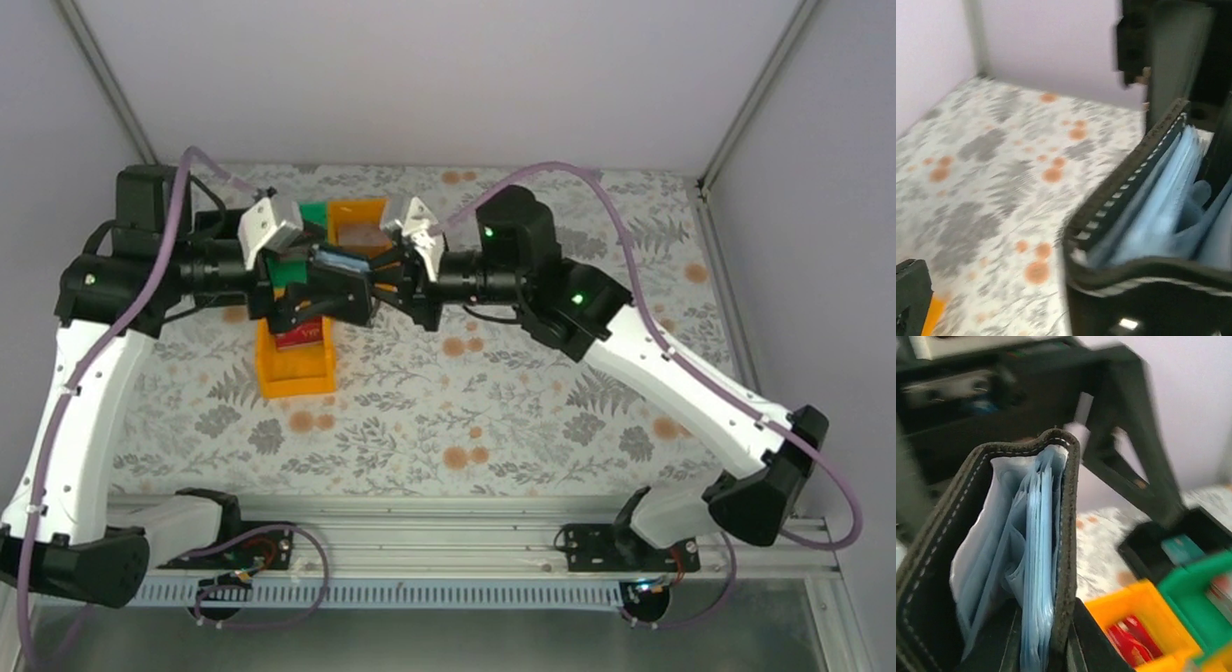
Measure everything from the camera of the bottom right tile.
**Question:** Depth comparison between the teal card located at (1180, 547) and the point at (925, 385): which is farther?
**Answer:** The teal card located at (1180, 547).

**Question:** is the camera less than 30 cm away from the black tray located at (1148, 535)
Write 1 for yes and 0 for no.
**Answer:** 0

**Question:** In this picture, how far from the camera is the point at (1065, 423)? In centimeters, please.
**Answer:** 17.6 cm.

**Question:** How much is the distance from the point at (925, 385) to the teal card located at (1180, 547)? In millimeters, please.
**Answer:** 575 mm.

